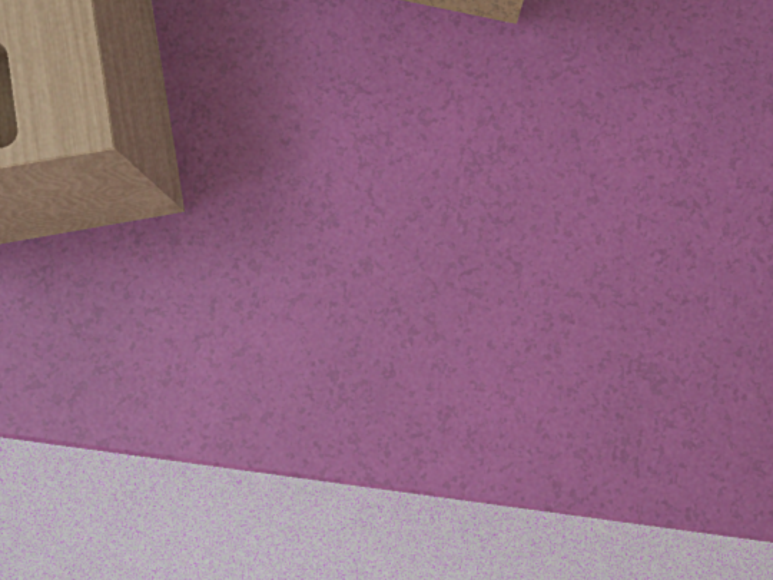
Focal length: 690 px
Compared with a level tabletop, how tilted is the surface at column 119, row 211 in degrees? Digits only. 90
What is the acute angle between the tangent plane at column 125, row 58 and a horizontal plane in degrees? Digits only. 90
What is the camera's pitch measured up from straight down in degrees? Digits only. 10
